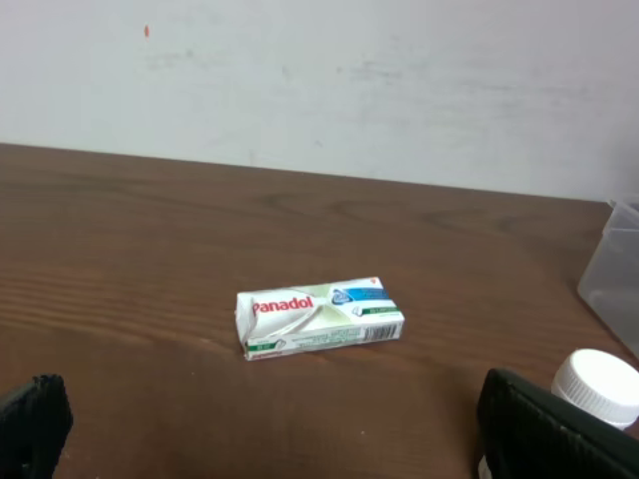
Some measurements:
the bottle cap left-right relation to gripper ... Right
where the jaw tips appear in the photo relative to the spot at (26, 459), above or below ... Above
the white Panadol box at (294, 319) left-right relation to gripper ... Right
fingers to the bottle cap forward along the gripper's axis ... 6.2 centimeters
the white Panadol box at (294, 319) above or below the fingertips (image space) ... Above
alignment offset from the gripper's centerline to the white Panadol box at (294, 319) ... 2.2 centimeters to the right and 12.0 centimeters down
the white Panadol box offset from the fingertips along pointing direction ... 18.9 centimeters
